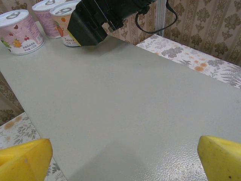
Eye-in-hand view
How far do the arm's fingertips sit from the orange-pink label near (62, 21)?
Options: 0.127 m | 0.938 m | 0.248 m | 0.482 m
0.248 m
